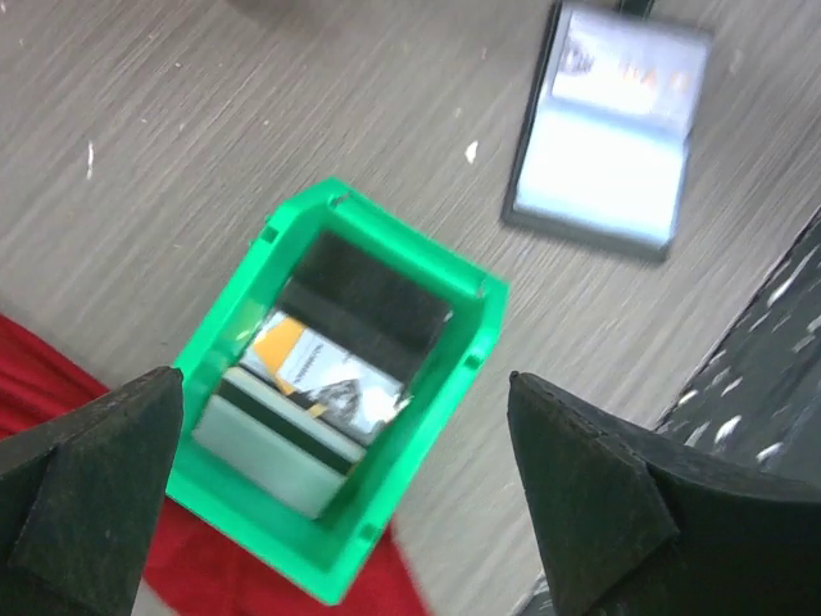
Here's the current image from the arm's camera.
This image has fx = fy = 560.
Horizontally speaking, is the green tray at (x=317, y=551) right of the tool tip?
no

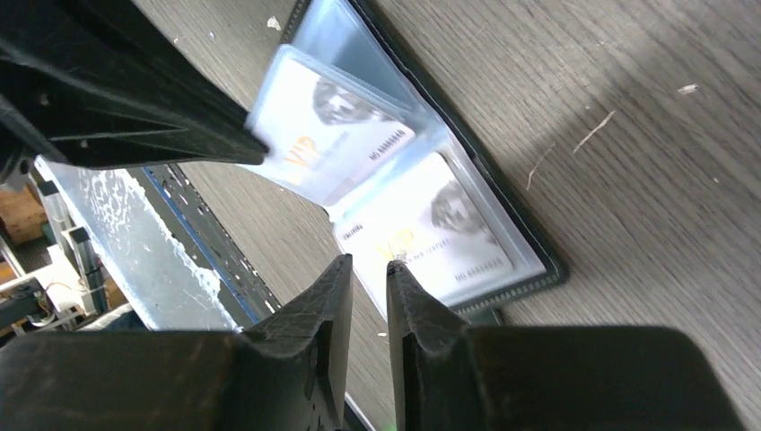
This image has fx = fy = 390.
Horizontally speaking, is the whitish VIP card at (x=331, y=136) right of the tool tip?
no

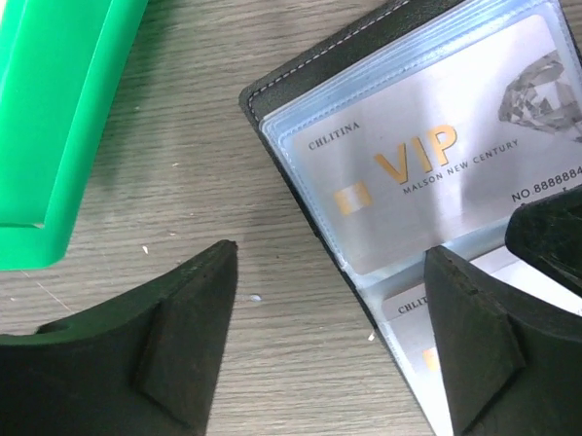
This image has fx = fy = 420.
Horizontally speaking, is the green tray at (x=0, y=206) right of the tool tip?
no

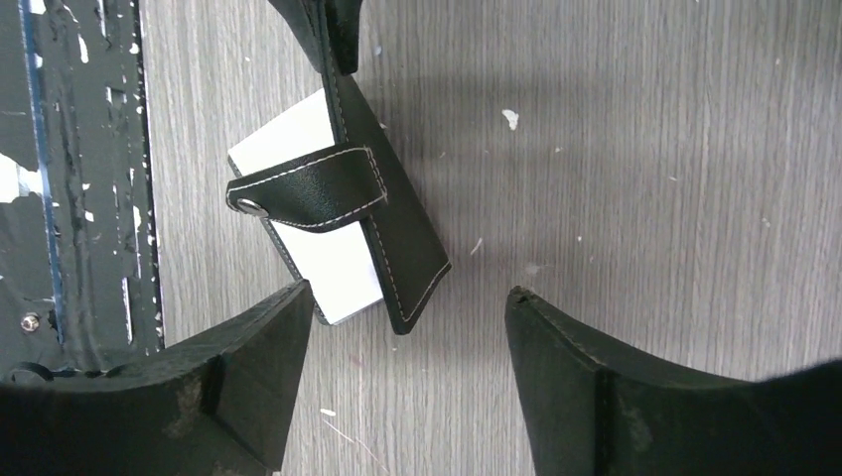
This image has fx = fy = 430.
Horizontally speaking, is the card holder at (x=323, y=193) right of the tool tip?
no

